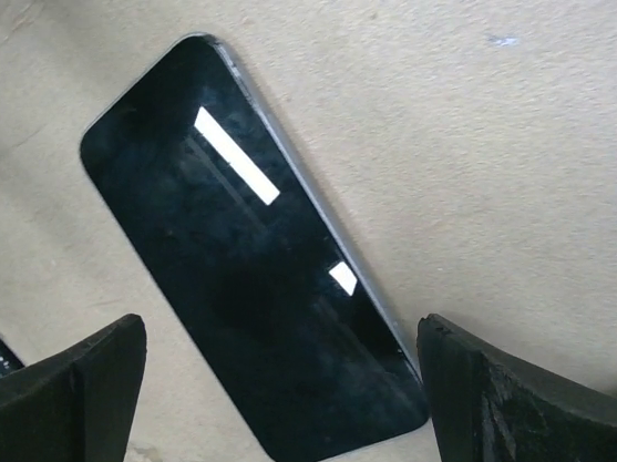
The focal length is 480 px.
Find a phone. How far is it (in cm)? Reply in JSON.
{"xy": [230, 227], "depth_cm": 16.4}
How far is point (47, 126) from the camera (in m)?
0.183
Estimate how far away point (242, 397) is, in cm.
18.2
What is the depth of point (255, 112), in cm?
14.7
